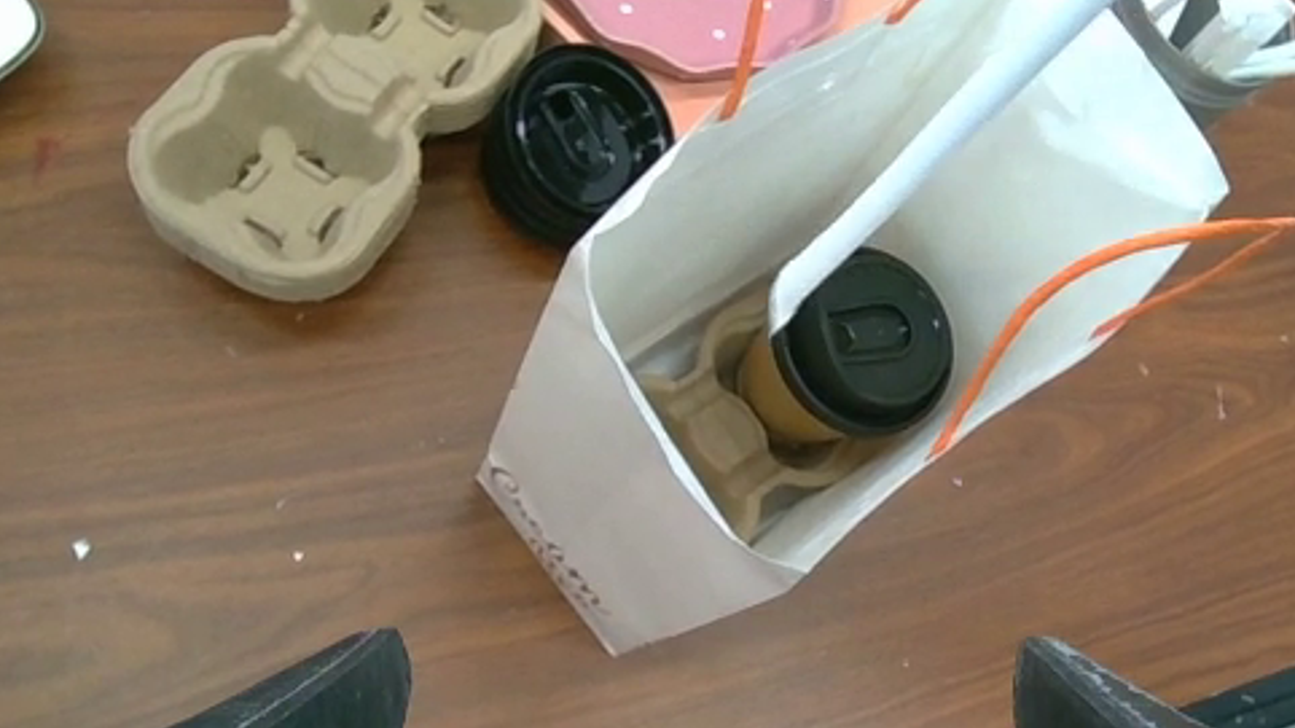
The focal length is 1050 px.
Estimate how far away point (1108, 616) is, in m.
0.623
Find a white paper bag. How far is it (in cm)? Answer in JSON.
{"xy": [613, 517], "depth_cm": 36.3}
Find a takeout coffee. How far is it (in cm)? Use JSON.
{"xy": [861, 339], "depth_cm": 46.4}
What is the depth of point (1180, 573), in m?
0.648
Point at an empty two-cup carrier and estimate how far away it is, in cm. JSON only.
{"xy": [331, 87], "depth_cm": 47.3}
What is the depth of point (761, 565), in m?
0.290
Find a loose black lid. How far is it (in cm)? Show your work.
Location: (581, 132)
Edges: (495, 208), (636, 67)
Size in the image = √((636 − 495)² + (208 − 67)²) = 199 px
Real size ≈ 10.2 cm
Distance from the camera = focal length × real size ÷ size in the image = 1050 × 10.2 ÷ 199 = 53.8 cm
